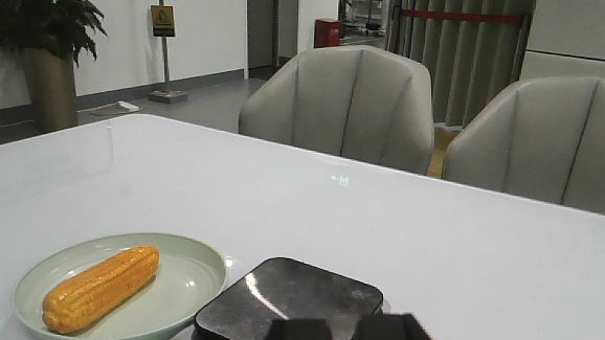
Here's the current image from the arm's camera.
Does the corn @ (102, 287) measure less than 7 centimetres from side to side? Return a boolean. Answer: True
Depth of the scale @ (288, 301) from the viewer (centimetres)? Answer: Around 48.2 centimetres.
What's the biggest dimension of the corn @ (102, 287) (centimetres)? Answer: Around 12.5 centimetres.
